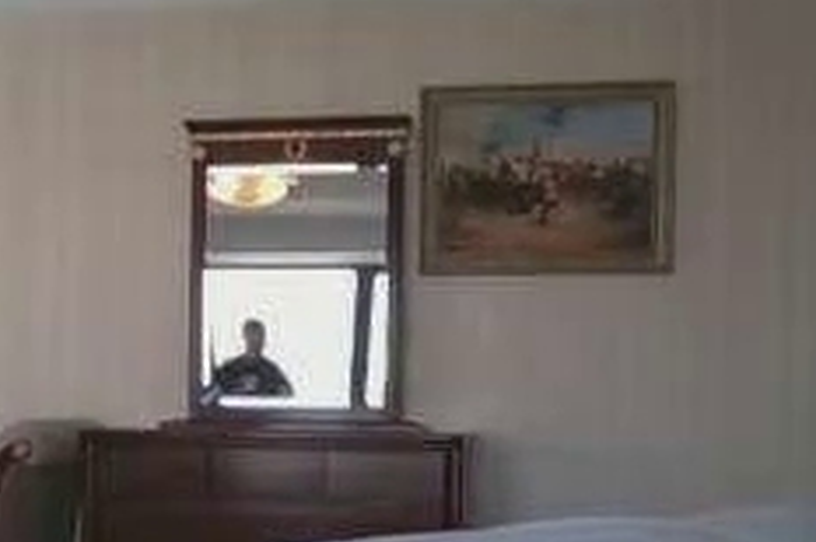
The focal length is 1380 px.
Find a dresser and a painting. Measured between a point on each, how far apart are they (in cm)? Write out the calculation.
Dresser: at (190, 491), depth ~ 410.2 cm
Painting: at (541, 176), depth ~ 436.0 cm
Offset in the image plane ~ 146.5 cm
Depth offset = 436.0 - 410.2 = 25.8 cm
Distance = sqrt(offset in the image plane**2 + depth offset**2) = sqrt(146.5**2 + 25.8**2) = 148.8 cm
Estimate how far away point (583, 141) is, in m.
4.336
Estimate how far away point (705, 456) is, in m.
4.310
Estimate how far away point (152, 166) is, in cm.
457.4
